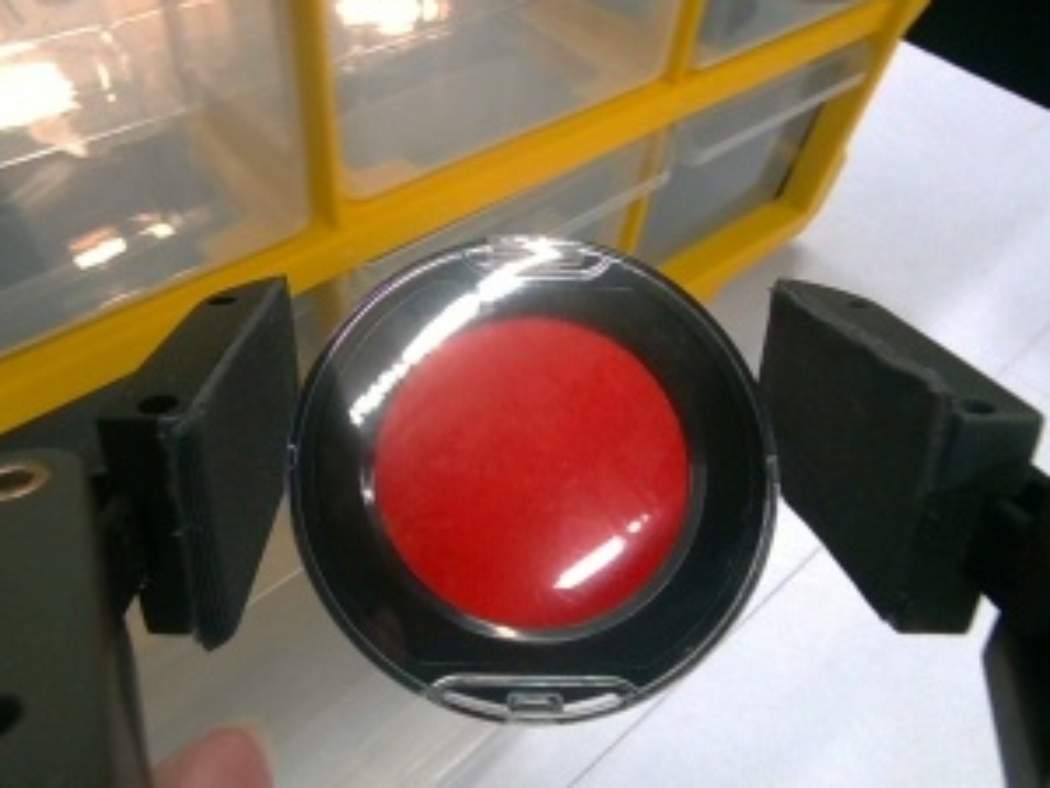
The round red compact has a width of 0.06 m.
